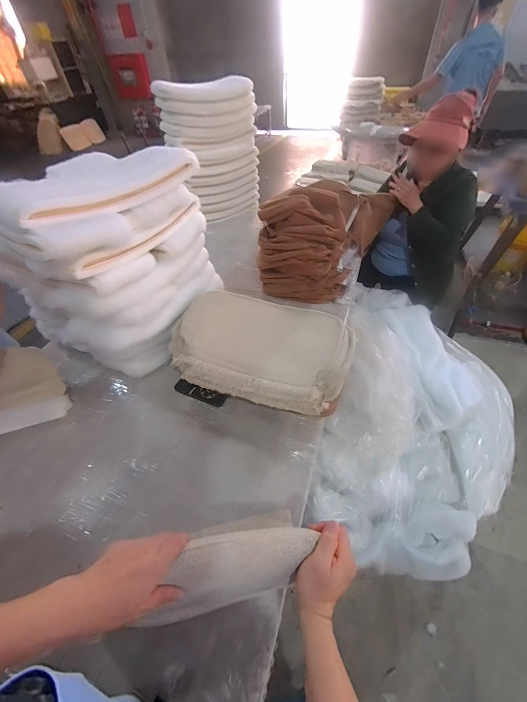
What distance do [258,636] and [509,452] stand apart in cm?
98.5

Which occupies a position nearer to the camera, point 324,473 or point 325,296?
point 324,473

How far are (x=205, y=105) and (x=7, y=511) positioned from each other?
1.715 meters

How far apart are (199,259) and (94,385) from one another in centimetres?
51.5

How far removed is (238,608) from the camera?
1.774ft

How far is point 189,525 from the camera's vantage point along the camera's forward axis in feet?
2.103

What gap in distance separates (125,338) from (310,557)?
26.38 inches

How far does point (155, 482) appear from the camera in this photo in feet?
2.341

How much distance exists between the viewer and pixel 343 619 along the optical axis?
3.379 feet

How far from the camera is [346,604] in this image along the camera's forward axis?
1.060m

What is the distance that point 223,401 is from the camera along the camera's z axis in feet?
2.813

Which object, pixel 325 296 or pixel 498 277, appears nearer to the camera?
pixel 325 296

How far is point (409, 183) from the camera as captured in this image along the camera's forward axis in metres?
1.347

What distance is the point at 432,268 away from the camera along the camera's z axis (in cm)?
144.5

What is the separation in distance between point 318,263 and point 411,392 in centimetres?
53.8

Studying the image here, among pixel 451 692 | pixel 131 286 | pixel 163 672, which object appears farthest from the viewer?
pixel 451 692

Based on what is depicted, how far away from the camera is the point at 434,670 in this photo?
0.959 meters

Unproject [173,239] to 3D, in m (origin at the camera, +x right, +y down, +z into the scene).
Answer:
(-0.254, -0.315, 0.818)

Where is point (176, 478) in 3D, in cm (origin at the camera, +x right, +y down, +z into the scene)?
(-21.6, 31.7, 72.1)

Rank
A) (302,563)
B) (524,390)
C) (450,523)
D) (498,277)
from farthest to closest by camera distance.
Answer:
(498,277), (524,390), (450,523), (302,563)

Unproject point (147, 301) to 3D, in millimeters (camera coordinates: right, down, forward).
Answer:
(-313, -134, 782)

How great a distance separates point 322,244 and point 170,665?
1.124 metres

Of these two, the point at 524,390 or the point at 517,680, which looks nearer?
the point at 517,680
